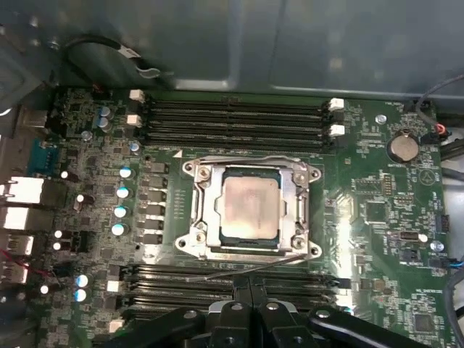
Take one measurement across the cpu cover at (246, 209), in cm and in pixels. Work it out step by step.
True size ≈ 8.3 cm
Edges: (191, 209), (308, 209)
Size in the image = 308 - 191 = 117 px
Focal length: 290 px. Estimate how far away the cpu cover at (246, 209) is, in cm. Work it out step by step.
Distance from the camera = focal length · true size / size in the image = 290 · 8.3 / 117 = 20.6 cm
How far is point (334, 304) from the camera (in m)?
0.184
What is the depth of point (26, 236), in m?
0.192
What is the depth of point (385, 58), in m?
0.179
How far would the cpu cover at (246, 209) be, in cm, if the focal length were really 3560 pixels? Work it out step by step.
Distance from the camera = focal length · true size / size in the image = 3560 · 8.3 / 117 = 252.5 cm
